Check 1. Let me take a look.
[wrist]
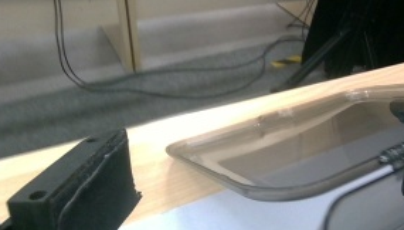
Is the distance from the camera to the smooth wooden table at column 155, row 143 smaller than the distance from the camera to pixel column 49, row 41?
yep
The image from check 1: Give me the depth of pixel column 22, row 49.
The distance from the camera to pixel column 22, row 49 comes out to 1.53 meters.
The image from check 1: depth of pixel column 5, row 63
Looking through the camera, pixel column 5, row 63 is about 1.45 meters away.
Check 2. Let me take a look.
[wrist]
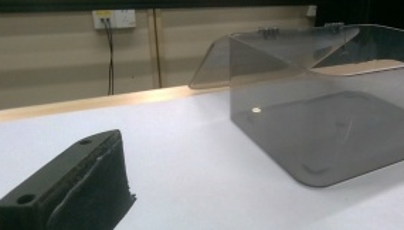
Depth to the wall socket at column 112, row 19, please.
The camera sees the wall socket at column 112, row 19 at a depth of 1.35 meters.
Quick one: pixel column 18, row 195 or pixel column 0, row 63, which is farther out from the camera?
Between pixel column 0, row 63 and pixel column 18, row 195, the greater distance from the camera belongs to pixel column 0, row 63.
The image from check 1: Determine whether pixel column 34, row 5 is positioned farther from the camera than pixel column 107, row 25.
nope
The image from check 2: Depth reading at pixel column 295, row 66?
In camera coordinates, pixel column 295, row 66 has a depth of 0.23 meters.
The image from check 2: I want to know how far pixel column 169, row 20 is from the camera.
The depth of pixel column 169, row 20 is 1.49 meters.
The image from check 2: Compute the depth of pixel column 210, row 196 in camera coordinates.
The distance from the camera to pixel column 210, row 196 comes out to 0.24 meters.
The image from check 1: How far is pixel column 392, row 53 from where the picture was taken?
The z-distance from the camera to pixel column 392, row 53 is 1.22 meters.
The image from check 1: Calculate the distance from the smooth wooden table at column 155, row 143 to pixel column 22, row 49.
Going straight from the smooth wooden table at column 155, row 143 to pixel column 22, row 49 covers 1.53 meters.
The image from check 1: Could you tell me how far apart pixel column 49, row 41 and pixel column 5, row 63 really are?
The real-world distance between pixel column 49, row 41 and pixel column 5, row 63 is approximately 0.22 meters.
